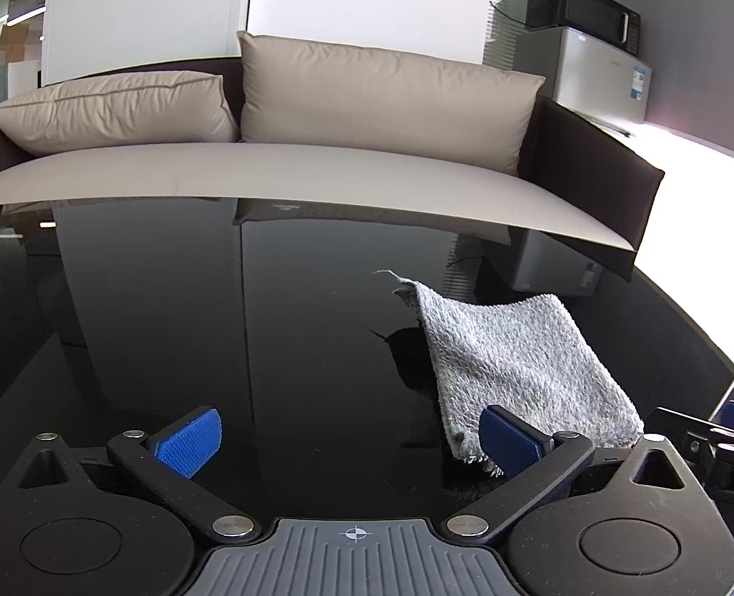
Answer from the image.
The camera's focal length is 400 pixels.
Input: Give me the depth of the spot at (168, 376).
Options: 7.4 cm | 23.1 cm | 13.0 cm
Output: 23.1 cm
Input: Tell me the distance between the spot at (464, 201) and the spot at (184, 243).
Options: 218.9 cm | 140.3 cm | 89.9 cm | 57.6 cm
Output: 57.6 cm
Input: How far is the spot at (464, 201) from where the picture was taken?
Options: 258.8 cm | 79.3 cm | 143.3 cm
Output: 79.3 cm
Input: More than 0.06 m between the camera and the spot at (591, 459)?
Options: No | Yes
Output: Yes
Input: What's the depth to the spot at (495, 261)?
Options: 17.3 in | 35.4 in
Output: 17.3 in
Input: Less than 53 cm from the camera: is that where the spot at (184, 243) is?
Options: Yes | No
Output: Yes
